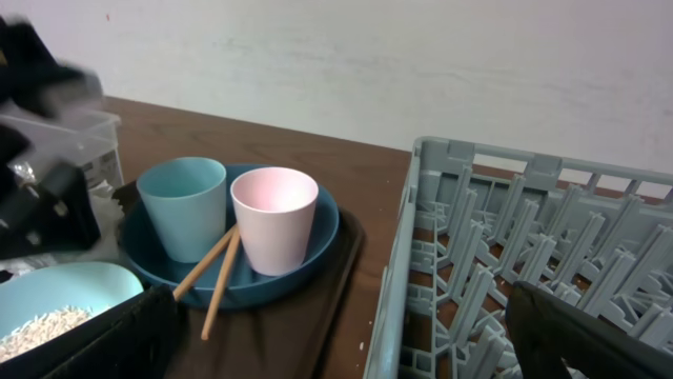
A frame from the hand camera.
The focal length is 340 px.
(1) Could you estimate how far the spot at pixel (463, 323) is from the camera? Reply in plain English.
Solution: Along the camera's viewing axis, the spot at pixel (463, 323) is 25.0cm out.
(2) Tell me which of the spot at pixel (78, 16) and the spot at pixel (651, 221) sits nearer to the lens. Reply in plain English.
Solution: Of the spot at pixel (78, 16) and the spot at pixel (651, 221), the lower depth value goes to the spot at pixel (651, 221).
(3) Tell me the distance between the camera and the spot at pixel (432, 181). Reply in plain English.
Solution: As far as I can tell, the spot at pixel (432, 181) is 41.3cm from the camera.
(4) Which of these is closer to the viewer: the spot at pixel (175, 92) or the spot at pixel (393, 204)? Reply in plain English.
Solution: Weighing the spot at pixel (175, 92) against the spot at pixel (393, 204) for camera distance, the nearer is the spot at pixel (393, 204).
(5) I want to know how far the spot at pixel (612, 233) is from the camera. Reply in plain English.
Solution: The spot at pixel (612, 233) has a depth from the camera of 36.5cm.
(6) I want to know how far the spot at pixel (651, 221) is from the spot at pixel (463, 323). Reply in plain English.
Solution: The actual distance between the spot at pixel (651, 221) and the spot at pixel (463, 323) is close to 28.5cm.
